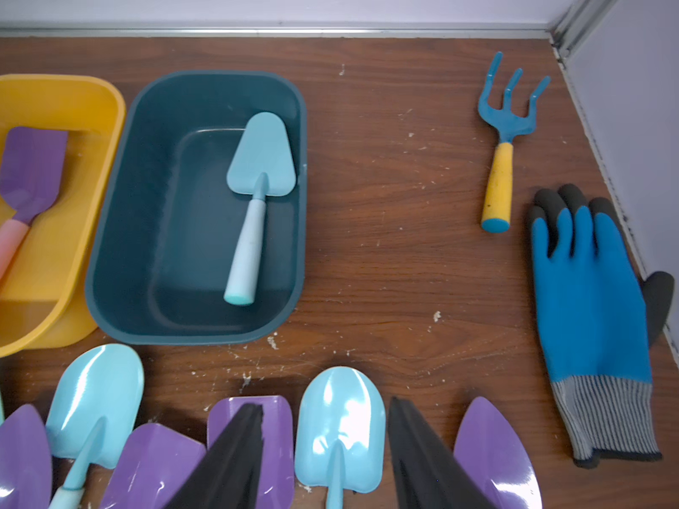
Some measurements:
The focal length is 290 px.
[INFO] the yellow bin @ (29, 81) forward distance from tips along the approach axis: 25.8 centimetres.
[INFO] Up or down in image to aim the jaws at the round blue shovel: Down.
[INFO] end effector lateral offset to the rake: Right by 22.4 centimetres.
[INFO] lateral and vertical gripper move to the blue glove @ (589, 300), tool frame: Right by 26.6 centimetres and down by 7.6 centimetres.
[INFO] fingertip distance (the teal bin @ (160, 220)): 27.8 centimetres.
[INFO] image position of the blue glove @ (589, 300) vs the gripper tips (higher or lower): Higher.
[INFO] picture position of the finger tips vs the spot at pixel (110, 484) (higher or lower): Higher.
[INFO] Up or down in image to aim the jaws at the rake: Up.
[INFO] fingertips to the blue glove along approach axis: 17.6 centimetres.
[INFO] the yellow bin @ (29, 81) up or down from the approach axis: Up.
